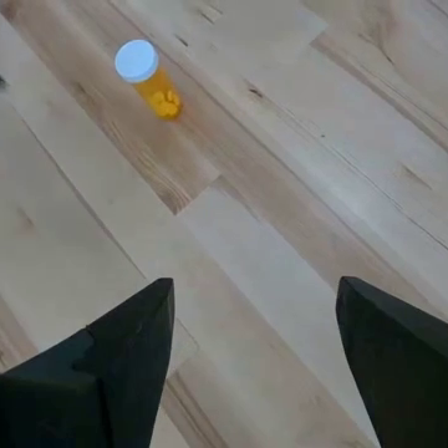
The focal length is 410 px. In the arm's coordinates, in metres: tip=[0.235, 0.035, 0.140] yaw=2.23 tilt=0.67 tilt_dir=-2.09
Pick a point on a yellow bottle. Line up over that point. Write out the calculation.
Yellow bottle: pixel (138, 69)
Going straight down, the gripper lands at: (310, 316)
Offset right in the picture ~ -0.094 m
Offset up in the picture ~ 0.150 m
Picture right, in the arm's axes = (cos(yaw), sin(yaw)) = (cos(2.23), sin(2.23)) = (-0.612, 0.790)
Picture up, in the arm's axes = (-sin(yaw), cos(yaw)) = (-0.790, -0.612)
Move = offset right * picture right + offset up * picture up = -0.094 * (-0.612, 0.790) + 0.150 * (-0.790, -0.612) = (-0.061, -0.166) m
Goal = tip + move = (0.235, 0.035) + (-0.061, -0.166) = (0.174, -0.131) m
Distance to move = sqrt((-0.061)**2 + (-0.166)**2) = 0.177 m
Lined up before the move (within 0.02 m)? 0.177 >= 0.02, so no
